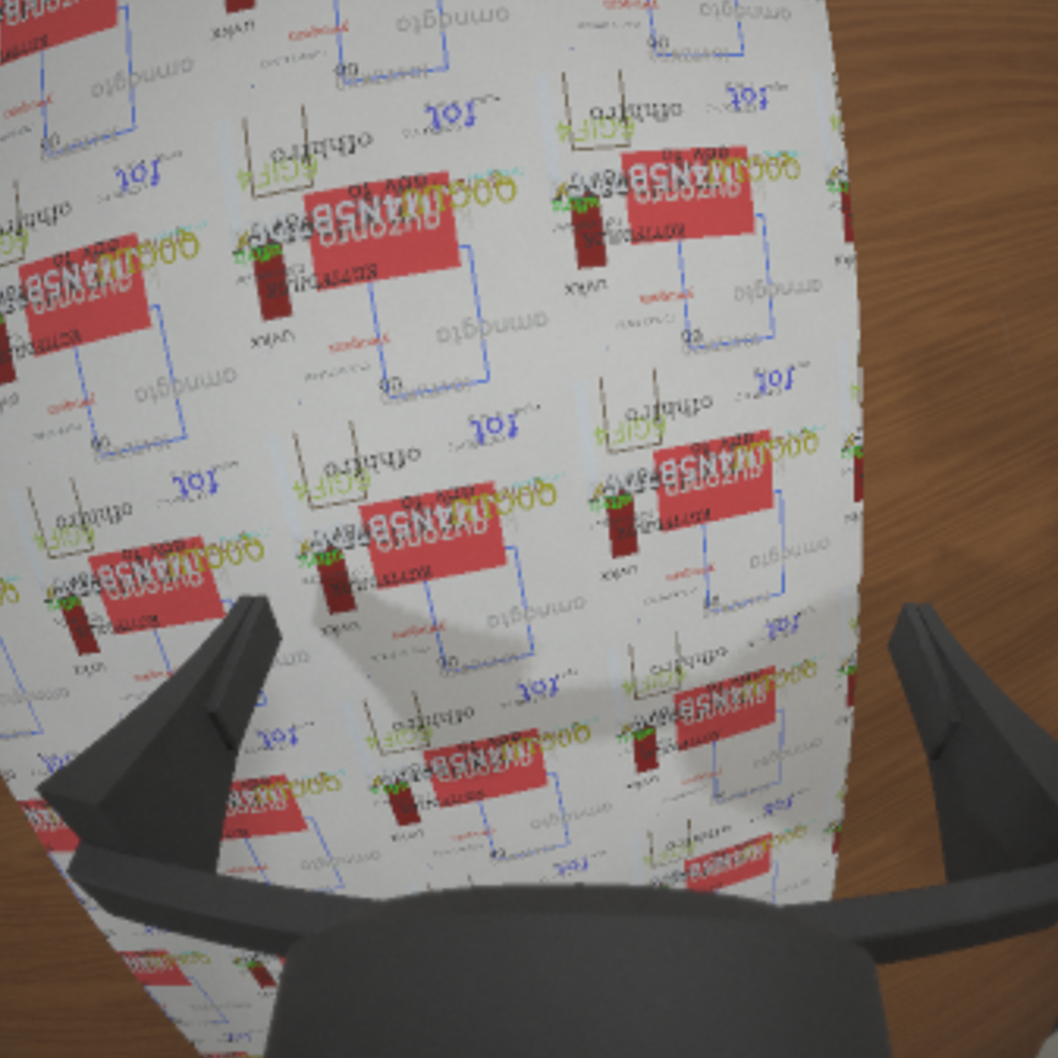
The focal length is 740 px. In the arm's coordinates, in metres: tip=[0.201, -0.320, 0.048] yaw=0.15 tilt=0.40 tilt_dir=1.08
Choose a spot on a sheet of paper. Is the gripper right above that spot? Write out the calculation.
Sheet of paper: pixel (384, 365)
Where the gripper would land: (554, 570)
Offset right in the image ≈ -0.030 m
Offset up in the image ≈ 0.041 m
Image right, in the arm's axes = (cos(yaw), sin(yaw)) = (cos(0.15), sin(0.15)) = (0.989, 0.149)
Image up, in the arm's axes = (-sin(yaw), cos(yaw)) = (-0.149, 0.989)
Move = offset right * image right + offset up * image up = -0.030 * (0.989, 0.149) + 0.041 * (-0.149, 0.989) = (-0.036, 0.036) m
Goal = tip + move = (0.201, -0.320) + (-0.036, 0.036) = (0.165, -0.284) m
Length of the move = sqrt((-0.036)^2 + 0.036^2) = 0.051 m
Lined up (within 0.02 m)? 0.051 >= 0.02, so no
